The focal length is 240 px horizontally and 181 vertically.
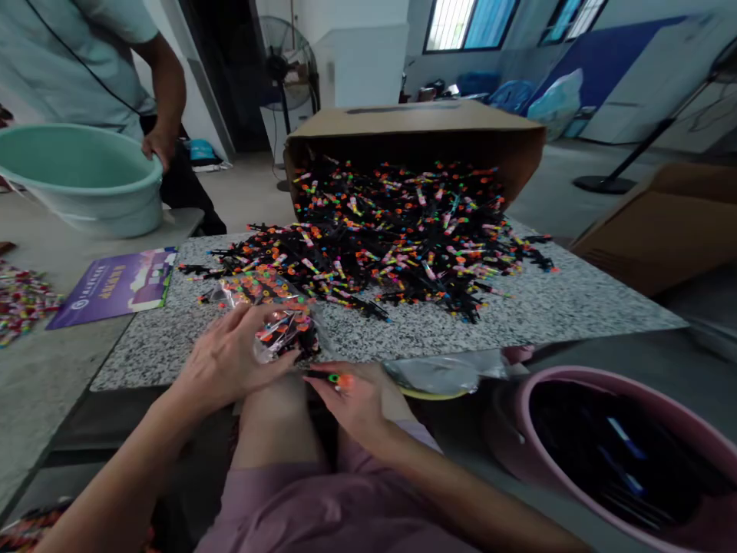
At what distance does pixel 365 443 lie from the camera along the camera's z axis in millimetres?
279

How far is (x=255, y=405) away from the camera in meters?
0.43

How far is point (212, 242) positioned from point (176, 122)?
0.45m

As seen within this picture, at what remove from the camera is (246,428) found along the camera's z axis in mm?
404

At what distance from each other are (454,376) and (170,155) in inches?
43.68

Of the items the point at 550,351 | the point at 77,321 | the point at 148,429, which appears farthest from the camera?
the point at 550,351

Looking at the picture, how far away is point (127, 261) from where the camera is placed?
596 millimetres

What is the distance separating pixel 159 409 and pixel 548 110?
489.4 centimetres

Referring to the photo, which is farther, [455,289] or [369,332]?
[455,289]

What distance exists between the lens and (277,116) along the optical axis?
1709mm

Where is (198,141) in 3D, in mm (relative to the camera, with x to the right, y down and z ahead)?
(-1903, -2000, 2368)

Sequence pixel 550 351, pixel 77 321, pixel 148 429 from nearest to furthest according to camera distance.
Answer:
pixel 148 429, pixel 77 321, pixel 550 351

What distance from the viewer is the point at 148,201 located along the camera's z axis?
0.56 m

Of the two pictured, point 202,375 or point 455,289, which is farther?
point 455,289

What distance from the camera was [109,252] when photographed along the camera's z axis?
2.018 feet

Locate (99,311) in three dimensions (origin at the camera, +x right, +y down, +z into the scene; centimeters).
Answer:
(-62.6, 10.9, 45.3)

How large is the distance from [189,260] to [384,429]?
701 mm

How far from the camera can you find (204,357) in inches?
7.67

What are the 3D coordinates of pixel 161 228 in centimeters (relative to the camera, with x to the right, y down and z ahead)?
(-77.1, -23.9, 76.7)

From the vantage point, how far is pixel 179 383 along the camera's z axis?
18.7 cm

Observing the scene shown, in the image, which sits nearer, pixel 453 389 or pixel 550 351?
pixel 453 389

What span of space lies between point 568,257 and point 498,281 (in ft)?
0.83

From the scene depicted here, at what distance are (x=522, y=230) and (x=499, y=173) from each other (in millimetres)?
271
